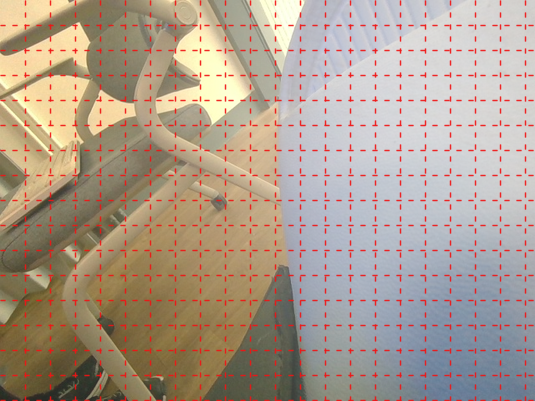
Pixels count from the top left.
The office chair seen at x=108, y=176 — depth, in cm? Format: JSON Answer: {"answer_cm": 51.7}
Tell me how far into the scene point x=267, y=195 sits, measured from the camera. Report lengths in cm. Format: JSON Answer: {"answer_cm": 62.9}
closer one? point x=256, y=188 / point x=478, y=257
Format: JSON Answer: {"answer": "point x=478, y=257"}
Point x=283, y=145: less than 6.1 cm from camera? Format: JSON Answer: {"answer": false}
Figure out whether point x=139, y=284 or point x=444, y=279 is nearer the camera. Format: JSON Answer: {"answer": "point x=444, y=279"}
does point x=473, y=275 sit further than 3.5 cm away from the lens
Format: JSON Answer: {"answer": true}
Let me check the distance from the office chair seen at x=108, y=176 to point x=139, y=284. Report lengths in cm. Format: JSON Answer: {"answer_cm": 62.4}
